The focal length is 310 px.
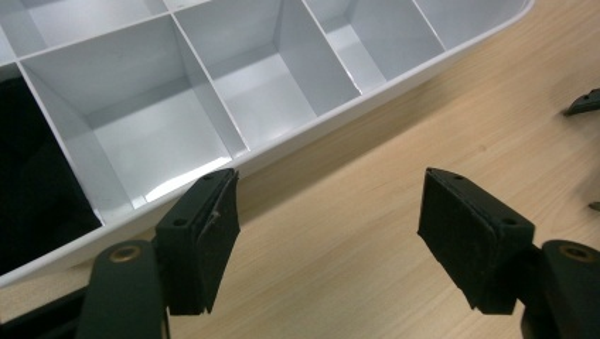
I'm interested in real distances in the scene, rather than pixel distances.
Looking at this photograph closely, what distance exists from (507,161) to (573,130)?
84 mm

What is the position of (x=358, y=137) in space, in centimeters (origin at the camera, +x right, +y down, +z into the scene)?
(4.0, -2.2, 21.0)

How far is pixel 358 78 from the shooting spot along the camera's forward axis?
0.217 m

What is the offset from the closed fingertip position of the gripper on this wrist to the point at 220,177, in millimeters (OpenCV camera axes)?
(-33, -5, -23)

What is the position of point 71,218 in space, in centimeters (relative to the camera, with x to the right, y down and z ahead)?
(-11.5, 2.4, 15.3)

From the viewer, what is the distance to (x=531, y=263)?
6.6cm

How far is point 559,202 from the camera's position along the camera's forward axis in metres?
0.243

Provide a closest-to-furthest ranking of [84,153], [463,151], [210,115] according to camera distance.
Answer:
[84,153], [210,115], [463,151]

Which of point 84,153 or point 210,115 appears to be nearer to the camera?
point 84,153

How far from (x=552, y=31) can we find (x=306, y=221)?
29.7 cm

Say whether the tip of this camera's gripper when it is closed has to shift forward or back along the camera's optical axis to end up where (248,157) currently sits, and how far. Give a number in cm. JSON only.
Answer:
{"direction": "back", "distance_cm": 2.5}

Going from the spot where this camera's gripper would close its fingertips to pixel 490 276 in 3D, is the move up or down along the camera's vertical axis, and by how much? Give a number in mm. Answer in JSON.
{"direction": "down", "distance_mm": 17}

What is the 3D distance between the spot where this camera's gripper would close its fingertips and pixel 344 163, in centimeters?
9.3

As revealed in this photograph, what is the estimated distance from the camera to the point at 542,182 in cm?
24.3

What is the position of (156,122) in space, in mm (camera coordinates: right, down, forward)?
(-83, -27, 176)

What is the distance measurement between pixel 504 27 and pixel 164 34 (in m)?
0.165

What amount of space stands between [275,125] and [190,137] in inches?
2.03

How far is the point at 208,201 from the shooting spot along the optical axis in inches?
3.09

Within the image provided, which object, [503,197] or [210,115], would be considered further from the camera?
[503,197]

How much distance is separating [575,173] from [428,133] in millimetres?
141

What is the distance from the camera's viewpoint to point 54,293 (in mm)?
149

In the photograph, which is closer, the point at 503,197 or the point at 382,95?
the point at 382,95

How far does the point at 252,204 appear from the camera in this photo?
0.599 feet

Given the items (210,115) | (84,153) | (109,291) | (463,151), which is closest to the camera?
(109,291)

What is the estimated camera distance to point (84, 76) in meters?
0.141

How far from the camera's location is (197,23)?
150 mm

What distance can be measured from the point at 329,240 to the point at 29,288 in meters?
0.155
